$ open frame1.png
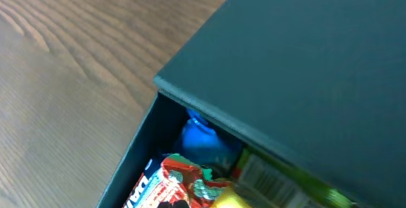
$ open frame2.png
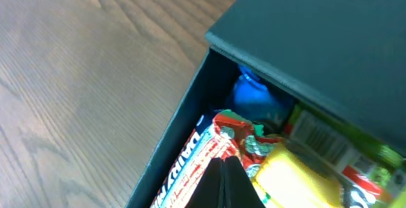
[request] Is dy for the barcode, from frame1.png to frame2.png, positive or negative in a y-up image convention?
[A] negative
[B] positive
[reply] [B] positive
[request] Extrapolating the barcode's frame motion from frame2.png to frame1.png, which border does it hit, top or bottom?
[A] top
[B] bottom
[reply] [B] bottom
